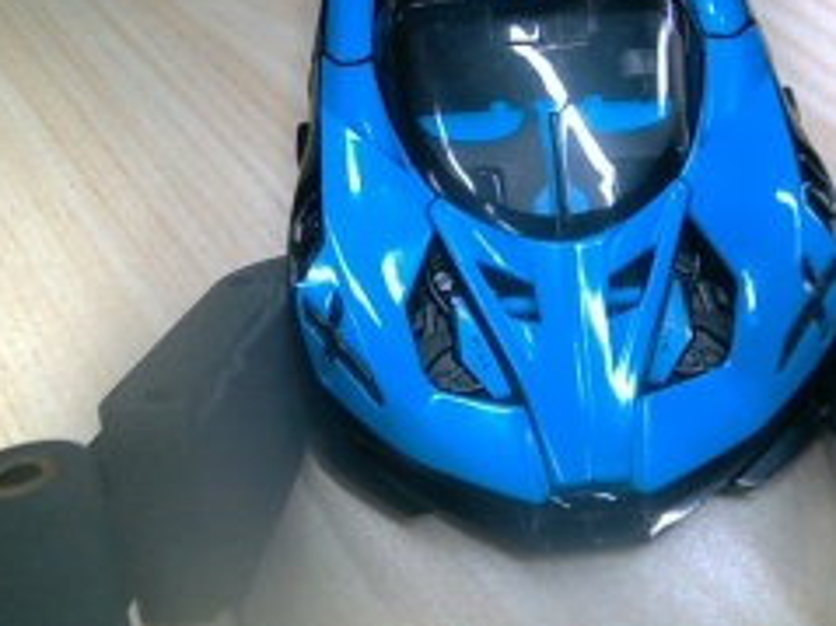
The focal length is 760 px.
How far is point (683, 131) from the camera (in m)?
0.09
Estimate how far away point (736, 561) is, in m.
0.09
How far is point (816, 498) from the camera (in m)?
0.10
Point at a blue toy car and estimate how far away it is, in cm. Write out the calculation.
Position in the image: (568, 246)
Edges: (299, 194), (834, 194)
Apparent size = 834 - 299 = 535 px
Physical size: about 6.0 cm
Depth = focal length * physical size / apparent size = 760 * 6.0 / 535 = 8.5 cm
